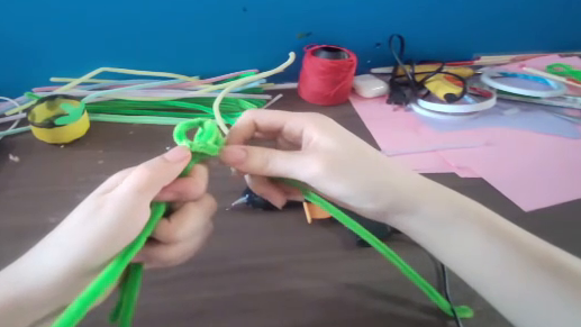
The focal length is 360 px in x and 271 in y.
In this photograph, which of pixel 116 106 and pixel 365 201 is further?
pixel 116 106

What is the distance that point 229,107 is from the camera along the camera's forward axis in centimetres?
44.5

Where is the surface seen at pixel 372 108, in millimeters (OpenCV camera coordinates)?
(106, -95, 488)

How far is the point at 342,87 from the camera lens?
45.5 cm

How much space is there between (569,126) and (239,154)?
1.468 ft

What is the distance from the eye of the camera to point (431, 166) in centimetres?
41.8

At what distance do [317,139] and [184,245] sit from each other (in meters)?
0.101

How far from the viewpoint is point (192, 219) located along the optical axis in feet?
0.634

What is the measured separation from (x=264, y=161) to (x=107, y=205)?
0.084 meters

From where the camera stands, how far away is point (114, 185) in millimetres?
181

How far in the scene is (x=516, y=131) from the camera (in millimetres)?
470

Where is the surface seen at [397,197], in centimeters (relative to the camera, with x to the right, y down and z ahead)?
(5.2, 2.0, 21.0)

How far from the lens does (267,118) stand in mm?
217

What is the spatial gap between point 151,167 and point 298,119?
9.2 cm

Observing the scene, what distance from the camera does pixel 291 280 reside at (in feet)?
1.050

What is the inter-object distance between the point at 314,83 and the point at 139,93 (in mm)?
229

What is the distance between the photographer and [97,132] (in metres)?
0.406

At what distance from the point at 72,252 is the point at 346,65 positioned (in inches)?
14.77

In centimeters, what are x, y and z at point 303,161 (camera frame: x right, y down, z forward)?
(0.6, -0.2, 20.2)
